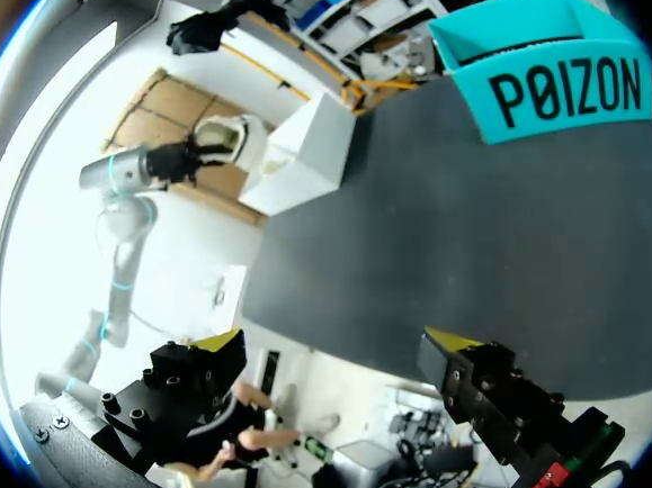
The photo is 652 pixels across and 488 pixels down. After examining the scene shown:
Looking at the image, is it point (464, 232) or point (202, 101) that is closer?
point (464, 232)

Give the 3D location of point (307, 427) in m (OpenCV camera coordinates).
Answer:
(-0.127, 1.163, 1.186)

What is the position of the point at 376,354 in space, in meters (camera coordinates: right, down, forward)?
(0.080, 0.177, 0.348)

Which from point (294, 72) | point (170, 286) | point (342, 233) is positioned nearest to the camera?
point (342, 233)

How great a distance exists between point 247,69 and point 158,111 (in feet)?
3.184

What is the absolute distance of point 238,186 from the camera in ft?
4.906

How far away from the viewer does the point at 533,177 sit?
238mm

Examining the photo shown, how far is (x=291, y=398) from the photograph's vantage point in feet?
4.821

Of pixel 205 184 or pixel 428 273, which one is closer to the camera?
pixel 428 273

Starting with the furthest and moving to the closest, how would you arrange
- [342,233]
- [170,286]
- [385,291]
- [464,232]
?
[170,286], [342,233], [385,291], [464,232]

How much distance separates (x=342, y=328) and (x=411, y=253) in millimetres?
186

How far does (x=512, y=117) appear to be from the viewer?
0.237 metres

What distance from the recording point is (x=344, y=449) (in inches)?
28.92

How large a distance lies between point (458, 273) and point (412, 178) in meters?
0.214

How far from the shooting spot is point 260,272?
0.786m

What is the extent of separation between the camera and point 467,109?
36.5 cm

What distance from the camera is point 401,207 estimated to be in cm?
42.3

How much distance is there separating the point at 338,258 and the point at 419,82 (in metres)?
1.778

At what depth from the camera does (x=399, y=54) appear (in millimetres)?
1560

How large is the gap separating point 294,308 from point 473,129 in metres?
0.554

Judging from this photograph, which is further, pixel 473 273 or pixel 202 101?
pixel 202 101

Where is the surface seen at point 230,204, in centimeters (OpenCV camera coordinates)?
(-62.2, -26.2, 145.7)

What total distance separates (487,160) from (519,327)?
0.263 meters
